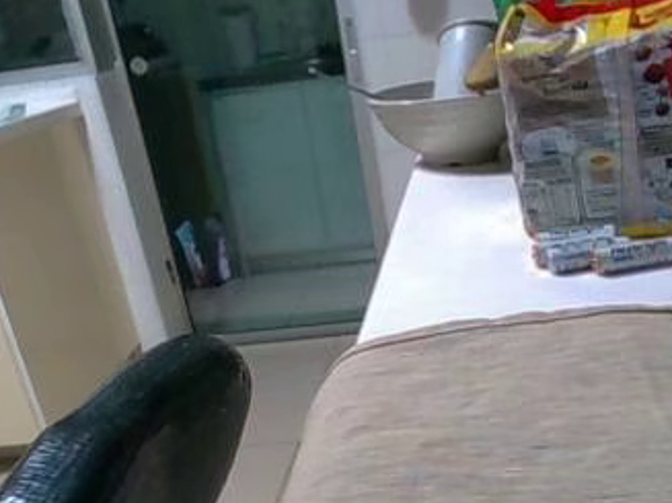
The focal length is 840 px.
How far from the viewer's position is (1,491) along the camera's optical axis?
6.9 cm

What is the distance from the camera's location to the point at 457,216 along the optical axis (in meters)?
0.56

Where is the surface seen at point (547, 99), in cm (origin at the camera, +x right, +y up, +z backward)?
(11.9, 8.5, -46.2)

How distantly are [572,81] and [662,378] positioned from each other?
0.691 feet

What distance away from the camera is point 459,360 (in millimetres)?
344

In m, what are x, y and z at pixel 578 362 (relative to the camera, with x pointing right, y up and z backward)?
(0.097, -0.044, -0.321)

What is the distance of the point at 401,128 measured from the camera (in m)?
0.72

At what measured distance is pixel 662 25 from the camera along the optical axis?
43.1 cm

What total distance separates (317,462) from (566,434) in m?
0.09

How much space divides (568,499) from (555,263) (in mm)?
214

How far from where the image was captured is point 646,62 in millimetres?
433

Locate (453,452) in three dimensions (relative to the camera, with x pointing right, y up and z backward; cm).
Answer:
(4.0, -6.8, -27.3)

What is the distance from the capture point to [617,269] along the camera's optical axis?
42.3 centimetres

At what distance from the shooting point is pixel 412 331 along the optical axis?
381 millimetres

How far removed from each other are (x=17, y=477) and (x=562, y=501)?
195 millimetres

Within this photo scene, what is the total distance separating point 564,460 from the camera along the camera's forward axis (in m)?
0.26

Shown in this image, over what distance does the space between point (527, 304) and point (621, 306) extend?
4.7 cm
